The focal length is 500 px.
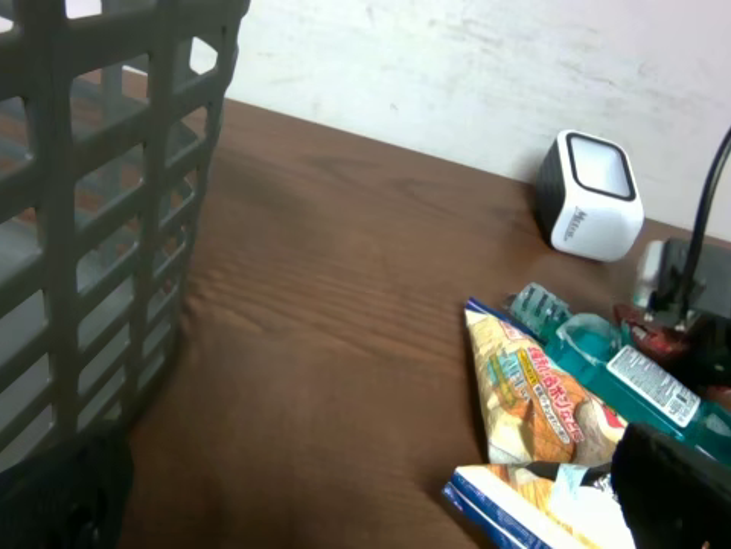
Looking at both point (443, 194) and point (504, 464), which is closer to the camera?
point (504, 464)

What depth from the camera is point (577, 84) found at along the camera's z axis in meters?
0.54

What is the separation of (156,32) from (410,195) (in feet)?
1.32

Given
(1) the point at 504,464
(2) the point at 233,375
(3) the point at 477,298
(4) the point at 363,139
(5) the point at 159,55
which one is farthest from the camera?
(4) the point at 363,139

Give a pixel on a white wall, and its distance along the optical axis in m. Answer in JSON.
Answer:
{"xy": [457, 63], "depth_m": 0.537}

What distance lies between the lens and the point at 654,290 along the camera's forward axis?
12.20 inches

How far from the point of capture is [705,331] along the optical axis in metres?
0.32

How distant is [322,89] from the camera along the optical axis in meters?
0.56

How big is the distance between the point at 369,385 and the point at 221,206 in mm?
198

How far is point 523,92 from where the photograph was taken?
0.55m

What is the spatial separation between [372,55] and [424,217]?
0.649 ft

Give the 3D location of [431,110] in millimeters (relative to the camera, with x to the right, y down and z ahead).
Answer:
(76, -188, 569)

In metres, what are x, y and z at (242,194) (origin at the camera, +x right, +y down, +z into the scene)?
(-0.105, -0.068, 0.425)

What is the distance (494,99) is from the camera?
0.56m

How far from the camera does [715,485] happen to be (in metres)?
0.07

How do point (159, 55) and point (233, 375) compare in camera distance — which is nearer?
point (159, 55)

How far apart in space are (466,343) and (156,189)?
0.855ft

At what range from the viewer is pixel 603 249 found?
492 millimetres
